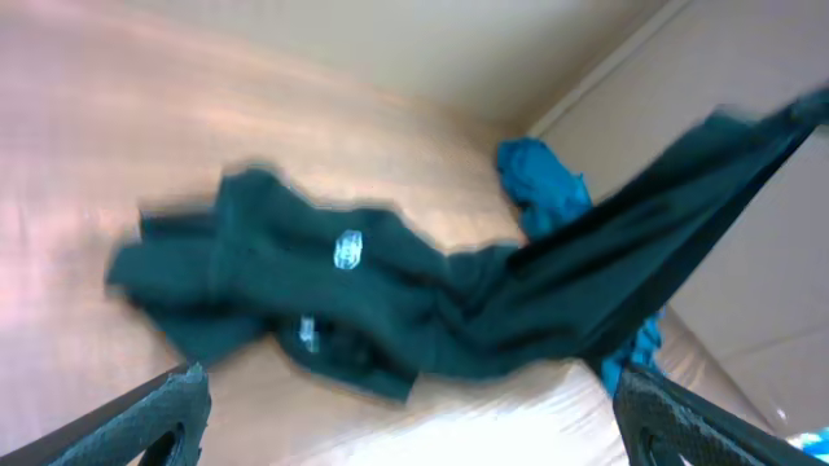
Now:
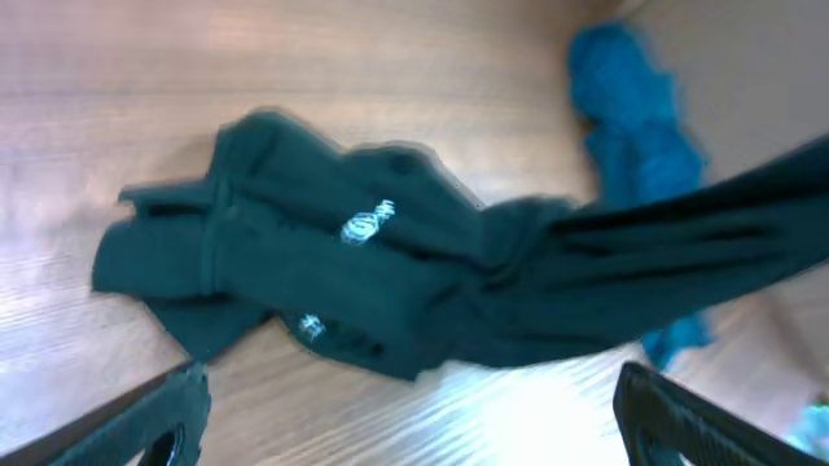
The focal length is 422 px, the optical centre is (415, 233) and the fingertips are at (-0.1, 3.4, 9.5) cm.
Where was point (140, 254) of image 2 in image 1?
[154, 261]
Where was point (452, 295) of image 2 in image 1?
[432, 319]
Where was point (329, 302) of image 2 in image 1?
[328, 304]
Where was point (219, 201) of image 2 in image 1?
[226, 224]
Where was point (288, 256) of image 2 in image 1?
[287, 270]
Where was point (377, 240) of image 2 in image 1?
[363, 267]
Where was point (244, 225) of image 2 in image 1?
[247, 246]
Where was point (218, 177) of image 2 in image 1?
[224, 208]
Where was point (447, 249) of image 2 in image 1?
[423, 272]
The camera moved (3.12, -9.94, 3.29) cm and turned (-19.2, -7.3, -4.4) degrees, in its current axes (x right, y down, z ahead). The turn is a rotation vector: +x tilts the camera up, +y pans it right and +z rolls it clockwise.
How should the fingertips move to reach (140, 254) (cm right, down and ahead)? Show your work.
Same point in image 1: (154, 261)
Lens distortion: small
Corrected for the turn = (154, 261) rotated by (19.2, 7.3, 4.4) degrees = (219, 102)
Shift in y = 102 − 254 = -152 px
Pixels from centre = 102 − 233 = -131 px
Depth = (focal length × move down − pixels from centre × move ahead) / shift = (422 × (-9.94) − (-131) × 3.29) / (-152) = (-4194.68 − (-430.99)) / (-152) = -3763.69 / (-152) = 24.8 cm
Right of the camera ≈ -16.4 cm
Down from the camera ≈ 1.2 cm
From the fingertips = (right, down, depth) − fingertips = (-16.4, 1.2, 24.8) − (-0.1, 3.4, 9.5) = (-16.3, -2.2, 15.3) cm
Would the fingertips close on that exact spot? no
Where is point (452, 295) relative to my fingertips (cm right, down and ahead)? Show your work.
Same point in image 1: (432, 319)
Lens distortion: small
Corrected for the turn = (432, 319) rotated by (19.2, 7.3, 4.4) degrees = (485, 179)
Shift in y = 179 − 295 = -116 px
Pixels from centre = 179 − 233 = -54 px
Depth = (focal length × move down − pixels from centre × move ahead) / shift = (422 × (-9.94) − (-54) × 3.29) / (-116) = (-4194.68 − (-177.66)) / (-116) = -4017.02 / (-116) = 34.6 cm
Right of the camera = (x − centre x) × depth / focal length = (452 − 415) × 34.6 / 422 = 3.0 cm
Down from the camera = (y − centre y) × depth / focal length = (295 − 233) × 34.6 / 422 = 5.1 cm
From the fingertips = (right, down, depth) − fingertips = (3.0, 5.1, 34.6) − (-0.1, 3.4, 9.5) = (3.1, 1.7, 25.1) cm
Would the fingertips close on that exact spot? no
